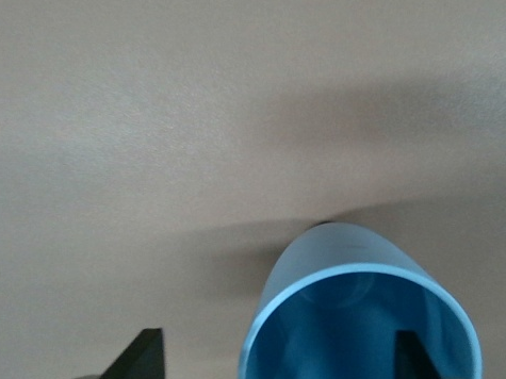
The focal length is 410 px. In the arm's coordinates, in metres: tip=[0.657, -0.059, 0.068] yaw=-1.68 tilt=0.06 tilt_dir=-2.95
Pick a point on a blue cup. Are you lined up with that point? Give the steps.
Blue cup: at (342, 289)
Spot straight below the gripper: (280, 334)
Offset right in the picture ≈ 0.032 m
Offset up in the picture ≈ 0.003 m
Picture right, in the arm's axes = (cos(yaw), sin(yaw)) = (cos(-1.68), sin(-1.68)) = (-0.109, -0.994)
Picture up, in the arm's axes = (-sin(yaw), cos(yaw)) = (0.994, -0.109)
Move = offset right × picture right + offset up × picture up = 0.032 × (-0.109, -0.994) + 0.003 × (0.994, -0.109) = (-0.001, -0.032) m
Goal = tip + move = (0.657, -0.059) + (-0.001, -0.032) = (0.656, -0.091) m
Length of the move = √((-0.001)² + (-0.032)²) = 0.032 m
Lined up (within 0.02 m)? 0.032 ≥ 0.02, so no
